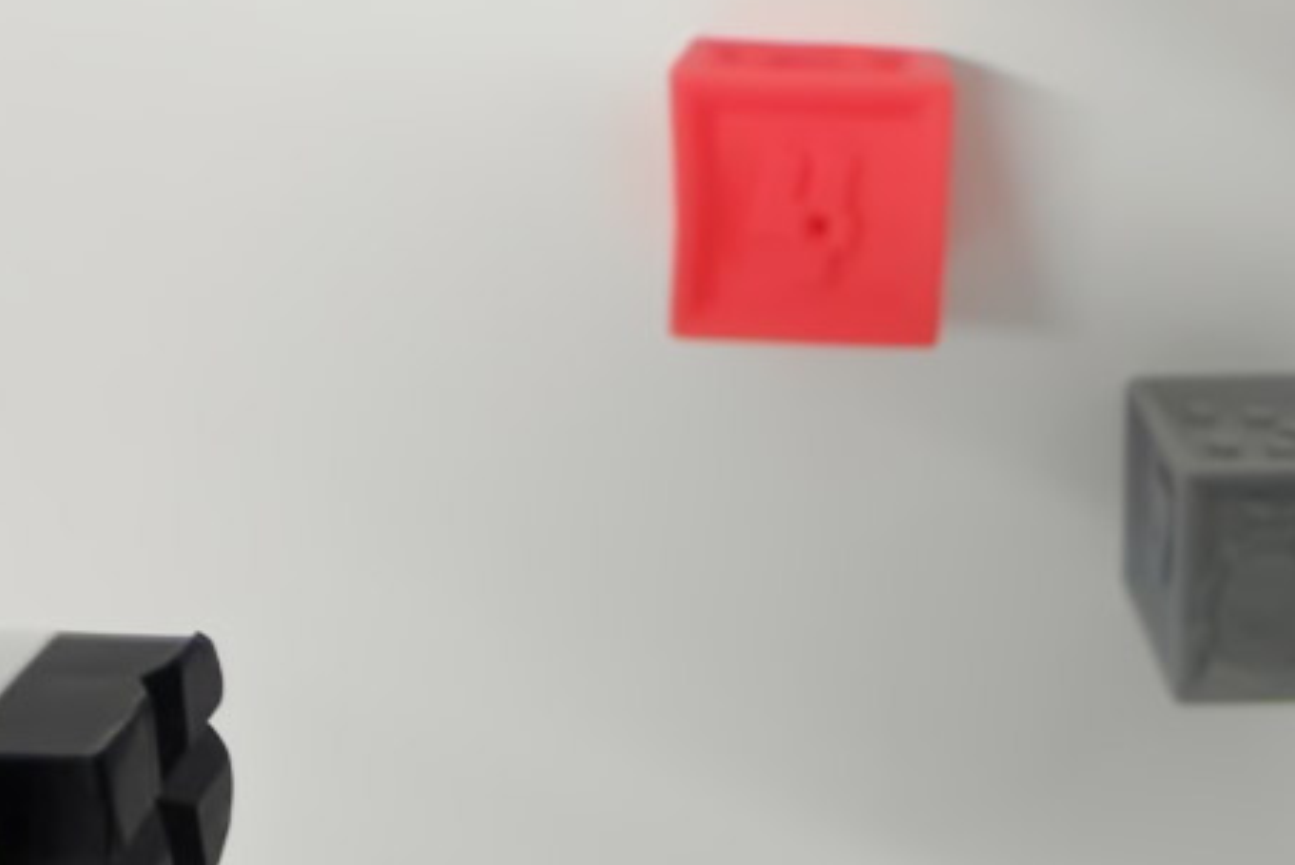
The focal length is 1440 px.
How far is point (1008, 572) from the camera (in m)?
0.355
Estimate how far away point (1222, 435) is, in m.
0.311
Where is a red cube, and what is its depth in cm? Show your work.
Pixel: (814, 147)
Opposite edges: (677, 186), (945, 199)
Apparent span = √((945 - 677)² + (199 - 186)²) = 268 px
Actual span ≈ 5.2 cm
Depth = focal length · actual span / apparent span = 1440 · 5.2 / 268 = 27.9 cm
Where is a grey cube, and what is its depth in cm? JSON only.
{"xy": [1282, 560], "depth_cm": 29.7}
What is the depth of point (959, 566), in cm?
35.5
